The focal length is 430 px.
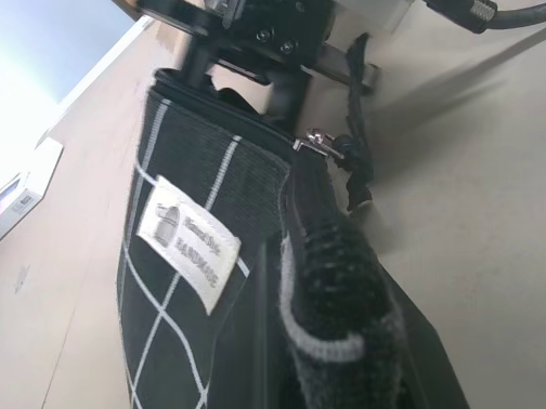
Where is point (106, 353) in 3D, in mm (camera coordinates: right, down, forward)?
(-91, 81, 227)

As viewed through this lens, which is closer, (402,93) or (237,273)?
(237,273)

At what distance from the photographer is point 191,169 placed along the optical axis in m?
0.139

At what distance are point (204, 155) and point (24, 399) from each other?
239 millimetres

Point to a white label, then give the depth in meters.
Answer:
(190, 243), 0.139 meters

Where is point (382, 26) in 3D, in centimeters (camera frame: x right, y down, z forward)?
(3.1, -5.1, 12.4)

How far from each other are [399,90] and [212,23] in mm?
79

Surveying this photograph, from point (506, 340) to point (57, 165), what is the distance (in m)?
0.581

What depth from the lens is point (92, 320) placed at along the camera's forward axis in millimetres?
258

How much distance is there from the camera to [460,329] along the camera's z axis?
0.111 metres

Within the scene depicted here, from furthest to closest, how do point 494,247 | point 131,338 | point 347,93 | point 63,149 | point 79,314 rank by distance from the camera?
point 63,149
point 79,314
point 347,93
point 131,338
point 494,247

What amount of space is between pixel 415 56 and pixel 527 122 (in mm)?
65

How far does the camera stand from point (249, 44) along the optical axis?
15.2cm

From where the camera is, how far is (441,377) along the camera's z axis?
63 mm

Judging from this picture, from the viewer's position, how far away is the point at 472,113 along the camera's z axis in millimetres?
145

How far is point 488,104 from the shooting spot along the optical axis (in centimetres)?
14.2

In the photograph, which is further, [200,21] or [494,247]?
[200,21]

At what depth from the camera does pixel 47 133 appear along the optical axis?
0.757 meters
